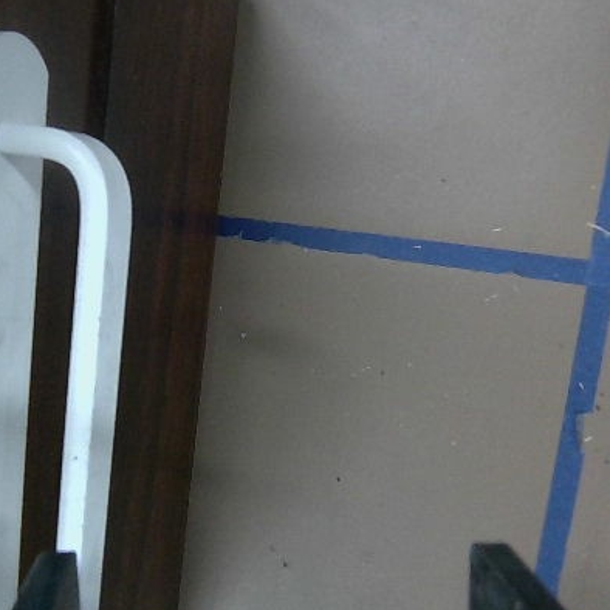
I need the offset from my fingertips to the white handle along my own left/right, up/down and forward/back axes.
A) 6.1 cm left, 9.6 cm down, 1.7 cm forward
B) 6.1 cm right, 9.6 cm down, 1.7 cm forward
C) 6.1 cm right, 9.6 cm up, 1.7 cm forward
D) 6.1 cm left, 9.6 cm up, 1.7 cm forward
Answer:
D
